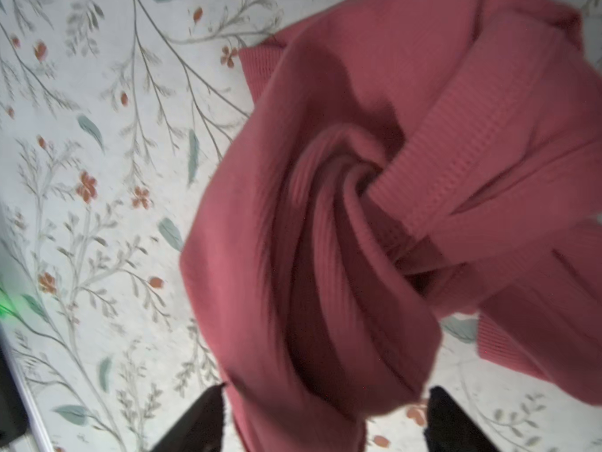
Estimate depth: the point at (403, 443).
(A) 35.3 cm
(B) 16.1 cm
B
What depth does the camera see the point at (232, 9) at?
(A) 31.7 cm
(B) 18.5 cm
B
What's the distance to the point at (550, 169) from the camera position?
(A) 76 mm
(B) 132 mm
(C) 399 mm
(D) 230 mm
A
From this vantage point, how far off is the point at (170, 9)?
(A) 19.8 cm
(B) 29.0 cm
A
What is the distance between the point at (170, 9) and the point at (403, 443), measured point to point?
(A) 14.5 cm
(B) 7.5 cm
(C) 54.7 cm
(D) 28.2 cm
D
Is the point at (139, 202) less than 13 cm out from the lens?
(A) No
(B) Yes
A
